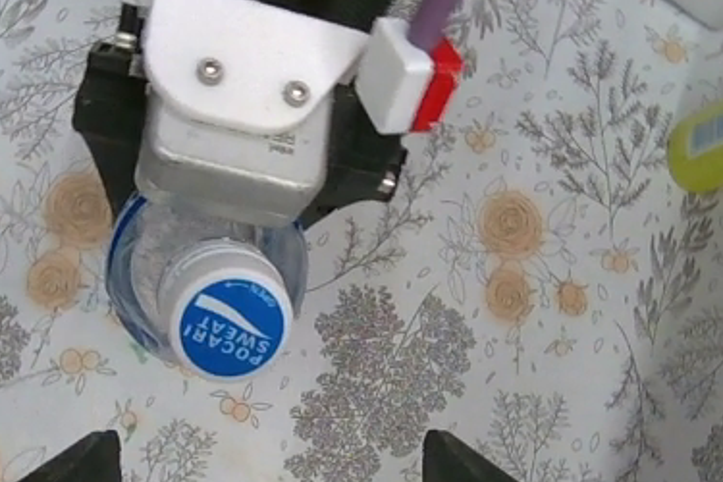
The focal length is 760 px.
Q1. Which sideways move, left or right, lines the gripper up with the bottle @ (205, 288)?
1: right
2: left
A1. 2

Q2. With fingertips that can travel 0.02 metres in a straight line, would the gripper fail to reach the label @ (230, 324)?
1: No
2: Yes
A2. 2

